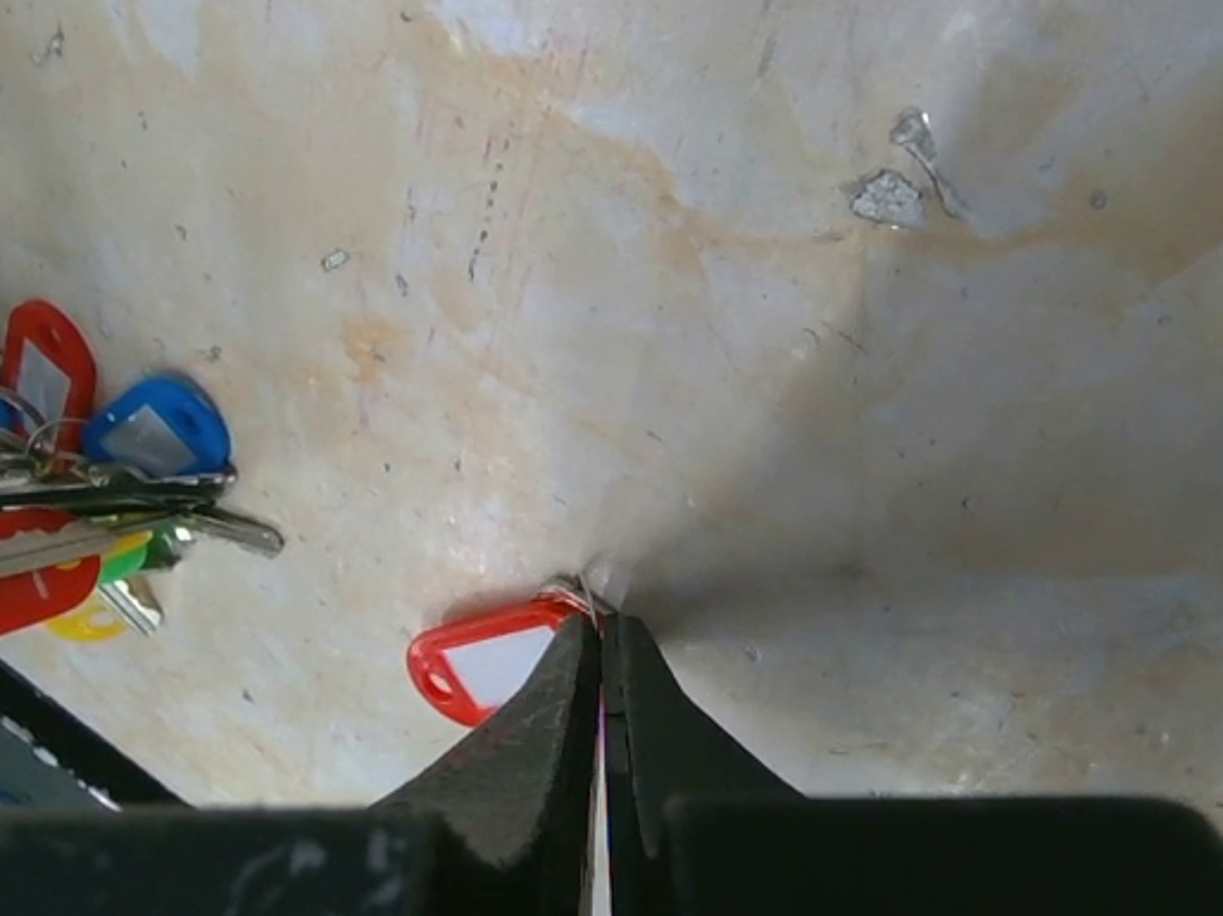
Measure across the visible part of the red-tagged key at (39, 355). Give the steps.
Real size ≈ 2.6 cm
Edge pixels: (10, 322), (92, 414)
Size in the image = sqrt((92 - 10)^2 + (414 - 322)^2) = 123 px
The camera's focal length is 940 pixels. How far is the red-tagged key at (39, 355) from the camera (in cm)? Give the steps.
Depth = focal length * real size / size in the image = 940 * 2.6 / 123 = 19.9 cm
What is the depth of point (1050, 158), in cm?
9.0
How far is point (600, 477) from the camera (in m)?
0.140
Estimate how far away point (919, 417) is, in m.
0.110
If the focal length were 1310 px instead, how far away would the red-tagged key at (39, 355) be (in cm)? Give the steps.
Depth = focal length * real size / size in the image = 1310 * 2.6 / 123 = 27.7 cm
